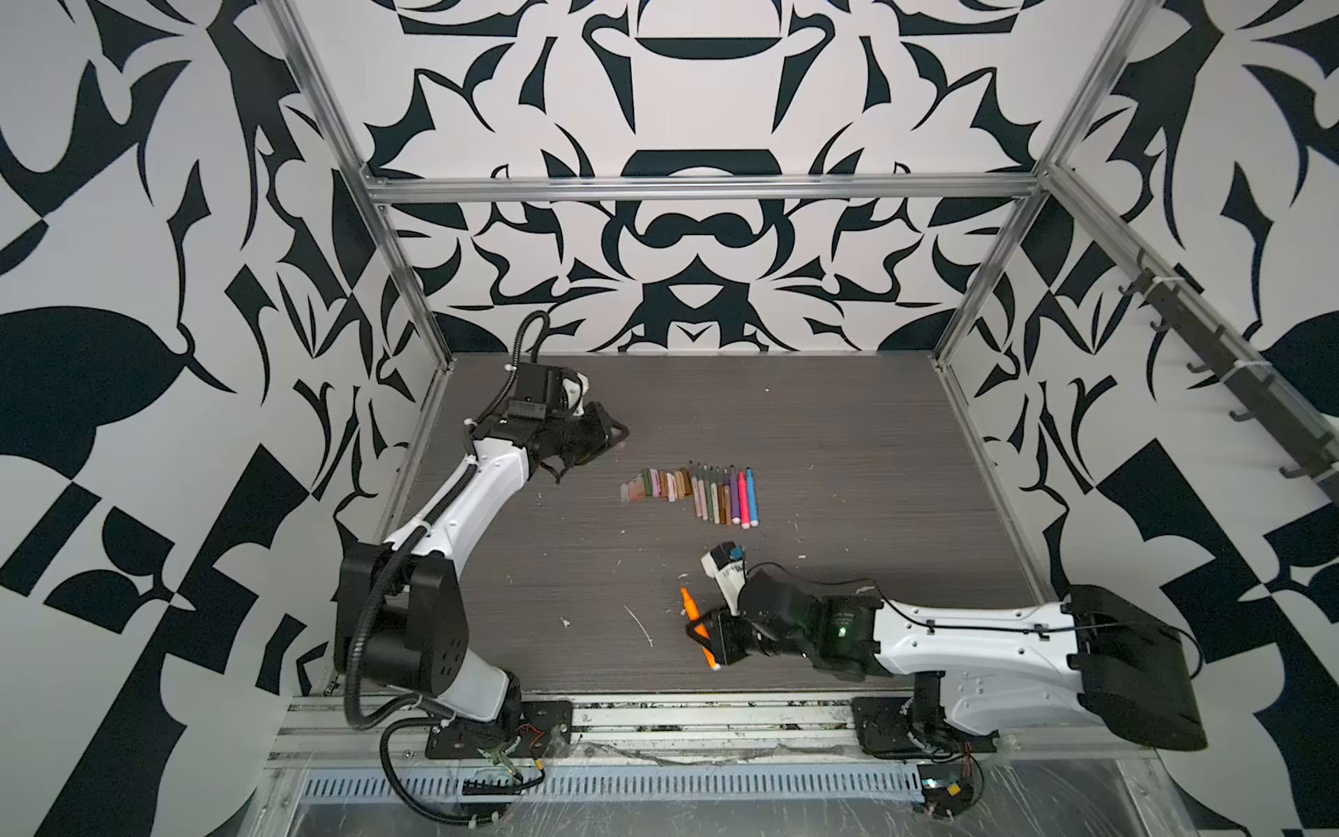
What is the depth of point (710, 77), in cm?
82.5
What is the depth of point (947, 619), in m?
0.524
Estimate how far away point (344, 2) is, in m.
0.753
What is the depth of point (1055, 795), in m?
0.701
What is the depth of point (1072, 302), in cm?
88.2
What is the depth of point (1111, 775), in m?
0.720
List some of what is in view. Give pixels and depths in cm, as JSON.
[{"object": "white slotted cable duct", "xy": [411, 784], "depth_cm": 71.3}]
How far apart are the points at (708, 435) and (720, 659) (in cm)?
50.2
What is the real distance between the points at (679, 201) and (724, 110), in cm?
17.4
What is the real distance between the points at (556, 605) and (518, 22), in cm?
89.4
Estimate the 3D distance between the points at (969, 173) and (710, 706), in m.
1.014
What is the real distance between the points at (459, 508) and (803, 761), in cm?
59.2
